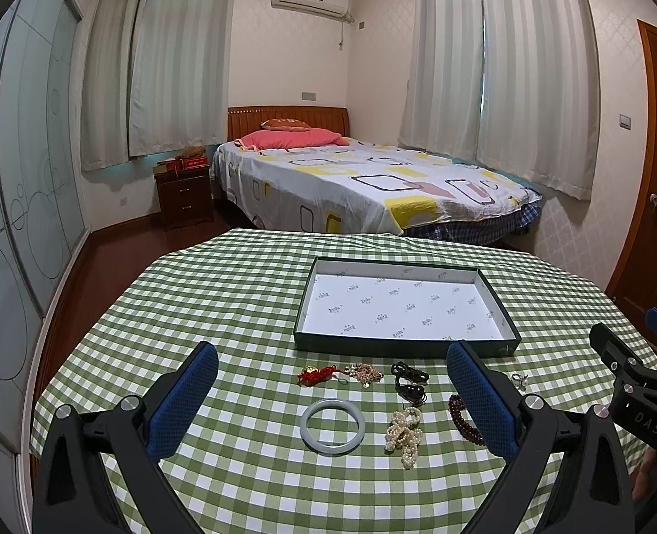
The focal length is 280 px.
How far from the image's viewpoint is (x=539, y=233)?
148.4 cm

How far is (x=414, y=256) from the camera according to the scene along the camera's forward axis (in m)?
0.59

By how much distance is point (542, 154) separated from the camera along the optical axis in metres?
1.25

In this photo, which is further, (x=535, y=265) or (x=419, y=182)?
(x=419, y=182)

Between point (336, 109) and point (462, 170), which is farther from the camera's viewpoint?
point (336, 109)

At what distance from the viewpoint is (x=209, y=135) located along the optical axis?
2.07 meters

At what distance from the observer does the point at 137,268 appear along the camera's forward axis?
1.50 m

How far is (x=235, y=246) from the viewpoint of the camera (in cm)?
62.9

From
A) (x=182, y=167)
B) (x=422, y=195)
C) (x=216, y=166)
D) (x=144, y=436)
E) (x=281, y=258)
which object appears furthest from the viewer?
(x=216, y=166)

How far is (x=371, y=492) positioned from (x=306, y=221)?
0.98 m

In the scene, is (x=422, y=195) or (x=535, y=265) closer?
(x=535, y=265)

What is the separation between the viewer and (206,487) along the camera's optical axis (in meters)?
0.18

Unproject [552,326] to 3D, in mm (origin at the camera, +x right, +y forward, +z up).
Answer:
(419, 386, -112)

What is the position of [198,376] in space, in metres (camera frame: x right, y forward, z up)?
(-0.049, 0.091, -0.041)

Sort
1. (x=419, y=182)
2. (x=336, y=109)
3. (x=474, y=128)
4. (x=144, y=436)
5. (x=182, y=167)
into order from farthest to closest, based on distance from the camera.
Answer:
(x=336, y=109) > (x=182, y=167) > (x=474, y=128) > (x=419, y=182) > (x=144, y=436)

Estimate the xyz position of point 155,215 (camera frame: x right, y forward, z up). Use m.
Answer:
(-1.585, 2.149, 0.468)

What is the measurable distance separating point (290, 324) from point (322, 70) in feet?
9.81

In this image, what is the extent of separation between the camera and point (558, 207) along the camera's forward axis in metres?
1.31

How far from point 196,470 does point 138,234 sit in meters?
2.33

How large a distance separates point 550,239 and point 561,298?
1368 millimetres

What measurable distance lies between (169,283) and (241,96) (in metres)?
2.38

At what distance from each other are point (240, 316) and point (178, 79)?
234.9 cm

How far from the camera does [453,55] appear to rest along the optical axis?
1.49 m
